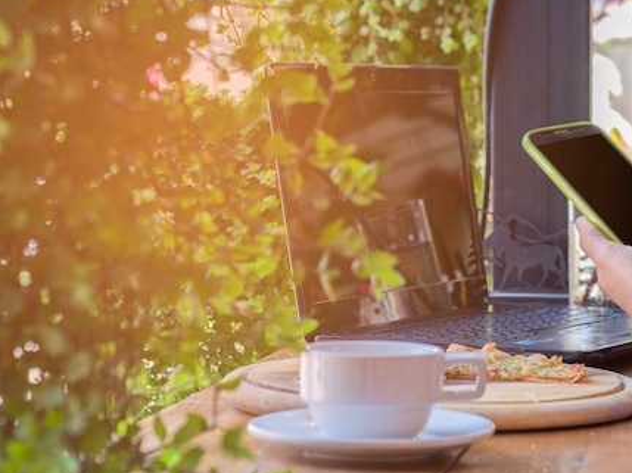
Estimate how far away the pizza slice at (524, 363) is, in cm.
125.9
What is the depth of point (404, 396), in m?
0.936
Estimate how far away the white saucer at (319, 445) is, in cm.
95.4
